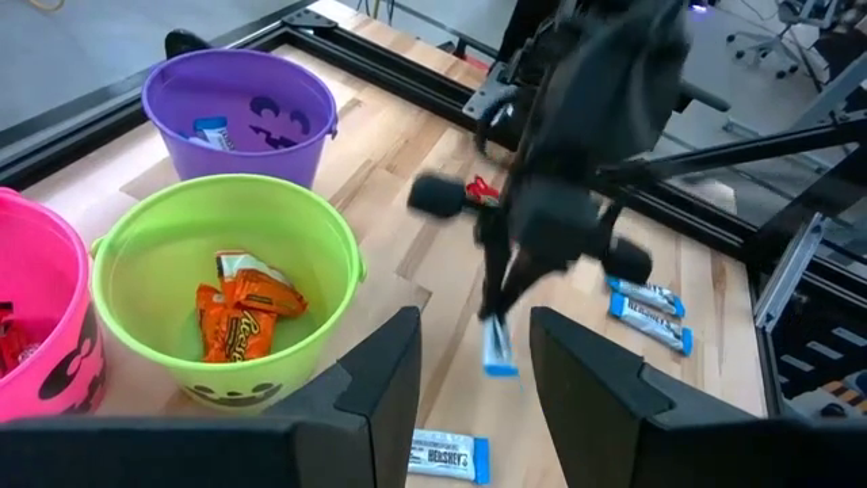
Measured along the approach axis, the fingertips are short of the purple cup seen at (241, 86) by 35cm.
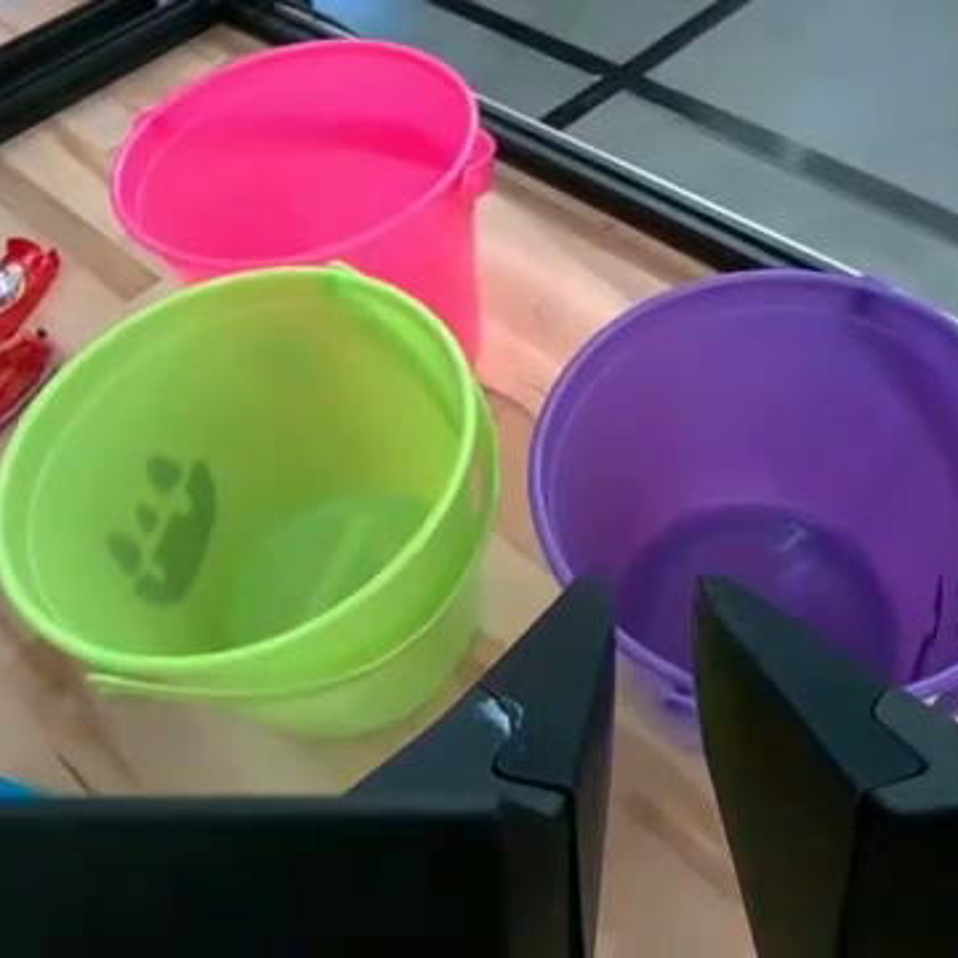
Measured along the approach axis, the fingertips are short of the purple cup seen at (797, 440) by 22cm.
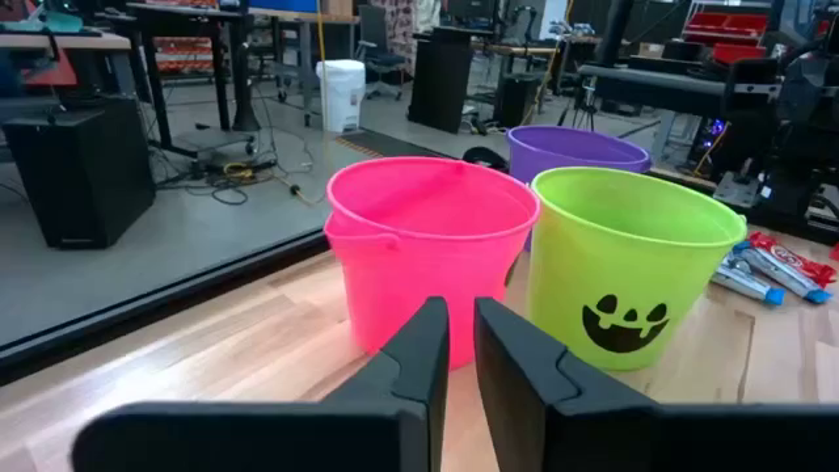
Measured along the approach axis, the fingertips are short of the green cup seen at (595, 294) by 16cm.
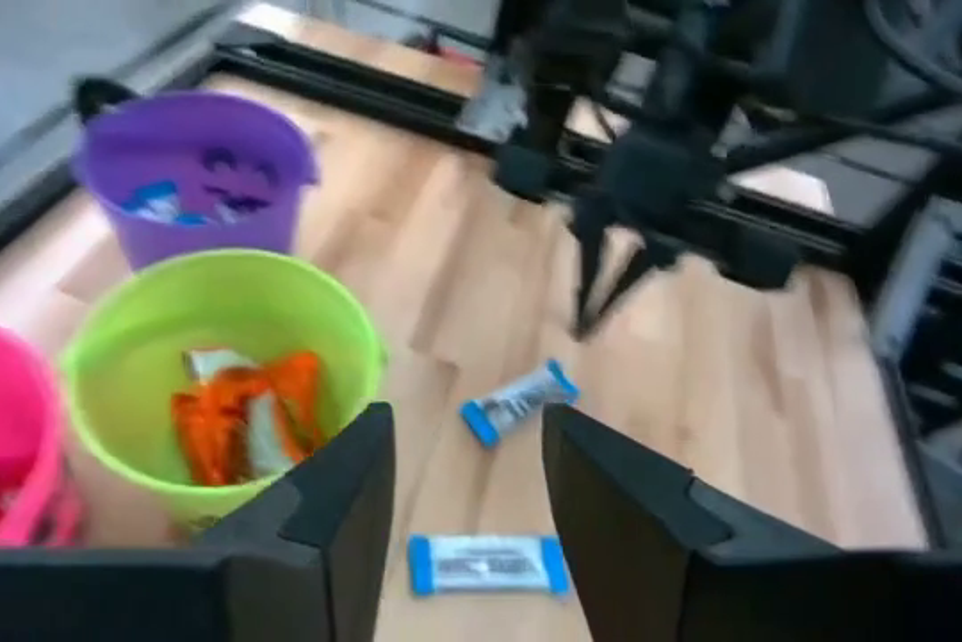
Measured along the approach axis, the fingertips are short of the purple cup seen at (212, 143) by 37cm.
